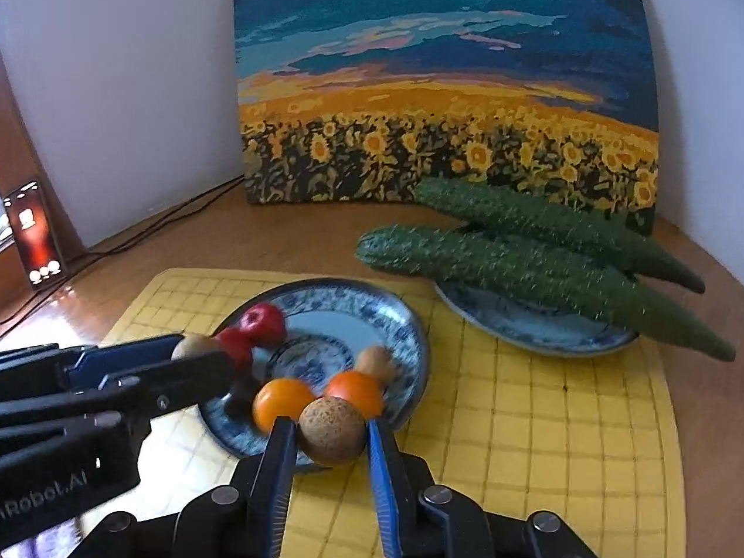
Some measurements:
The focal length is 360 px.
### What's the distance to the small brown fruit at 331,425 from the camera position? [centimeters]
Maybe 11.1 centimeters.

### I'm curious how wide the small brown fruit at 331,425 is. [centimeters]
2.1 centimeters wide.

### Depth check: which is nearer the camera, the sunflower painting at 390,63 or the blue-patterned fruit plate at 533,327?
I'd say the blue-patterned fruit plate.

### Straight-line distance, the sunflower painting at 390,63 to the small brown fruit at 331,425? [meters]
Best guess: 0.365 meters.

